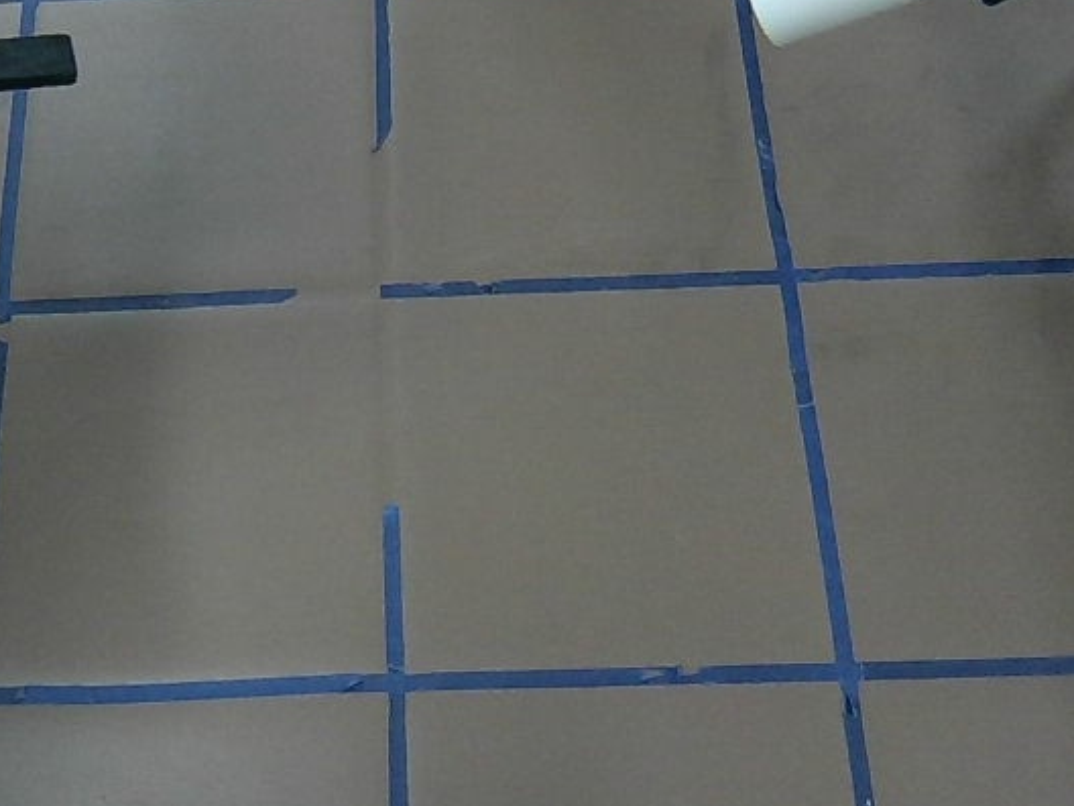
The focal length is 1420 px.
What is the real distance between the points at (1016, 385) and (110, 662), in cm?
54.9
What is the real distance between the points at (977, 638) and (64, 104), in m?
0.647
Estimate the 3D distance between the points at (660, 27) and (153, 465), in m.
0.442
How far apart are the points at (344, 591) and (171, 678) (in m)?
0.108
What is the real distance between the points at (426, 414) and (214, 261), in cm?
17.0
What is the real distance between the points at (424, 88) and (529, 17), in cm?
9.0
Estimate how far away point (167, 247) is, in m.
0.905
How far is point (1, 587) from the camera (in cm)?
82.4
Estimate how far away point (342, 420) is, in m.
0.852
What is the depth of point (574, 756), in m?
0.766
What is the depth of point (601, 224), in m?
0.897
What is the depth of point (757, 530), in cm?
80.9
